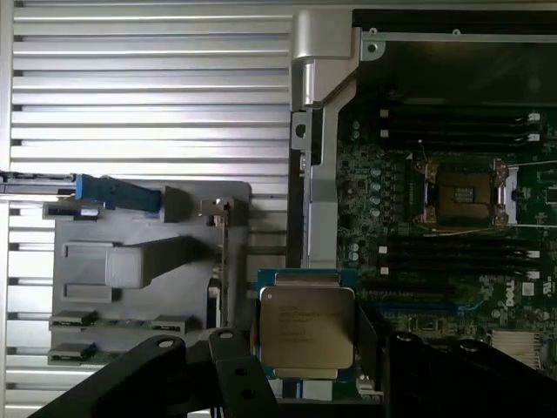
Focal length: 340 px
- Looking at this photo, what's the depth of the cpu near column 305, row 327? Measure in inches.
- The cpu near column 305, row 327 sits 5.4 inches from the camera.
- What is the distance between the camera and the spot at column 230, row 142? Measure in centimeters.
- The spot at column 230, row 142 sits 38.2 centimeters from the camera.
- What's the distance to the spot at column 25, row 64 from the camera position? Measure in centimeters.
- The distance from the camera to the spot at column 25, row 64 is 39.5 centimeters.
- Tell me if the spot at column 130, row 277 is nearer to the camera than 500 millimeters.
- Yes.
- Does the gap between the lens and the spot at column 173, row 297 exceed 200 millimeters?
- Yes.
